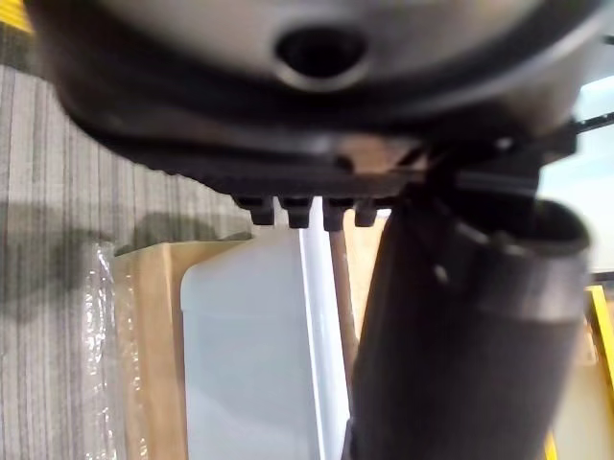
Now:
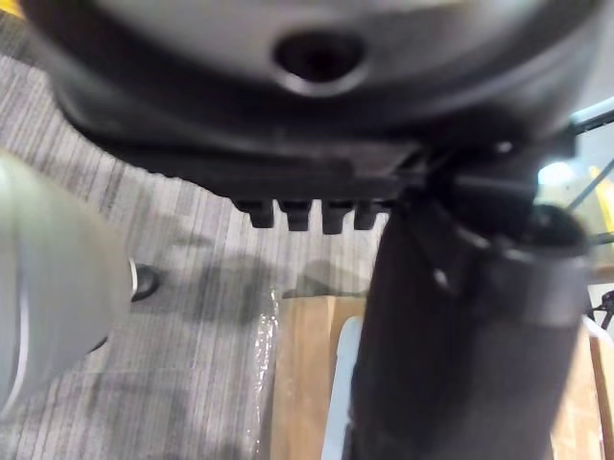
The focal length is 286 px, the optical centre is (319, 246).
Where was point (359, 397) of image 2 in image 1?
on the gripper
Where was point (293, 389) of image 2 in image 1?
[140, 352]
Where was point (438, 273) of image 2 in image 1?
on the gripper
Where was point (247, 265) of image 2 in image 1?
[52, 222]
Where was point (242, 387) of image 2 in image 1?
[72, 364]
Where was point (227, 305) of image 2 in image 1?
[28, 272]
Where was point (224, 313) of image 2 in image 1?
[25, 284]
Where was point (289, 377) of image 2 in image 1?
[135, 340]
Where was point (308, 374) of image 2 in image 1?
[153, 332]
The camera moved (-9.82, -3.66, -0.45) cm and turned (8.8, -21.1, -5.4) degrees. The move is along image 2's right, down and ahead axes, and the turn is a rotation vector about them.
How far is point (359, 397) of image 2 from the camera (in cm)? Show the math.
In image 1: it moves with the camera, so can't triangulate
Depth by eye ~ 6.5 cm
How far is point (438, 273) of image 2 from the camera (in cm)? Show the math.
In image 1: it moves with the camera, so can't triangulate
Depth by eye ~ 4.8 cm
